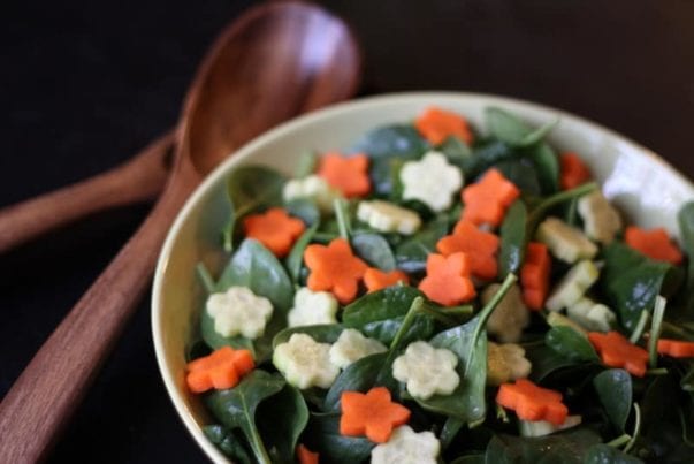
- distance between the green leaf at (631, 281) and the flower-shaped vegetable cutout at (427, 370) (m): 0.11
- the spinach leaf at (387, 314) z-depth (m): 0.52
- farther of the surface at (681, 222) and the carrot star shape at (532, 402): surface at (681, 222)
- the flower-shaped vegetable cutout at (427, 370) camera distance (m): 0.50
- 3D dist the spinach leaf at (387, 314) to the carrot star shape at (532, 402) (m): 0.07
- the green leaf at (631, 281) camera range (m): 0.55
- the surface at (689, 372) depth estimate (m): 0.51
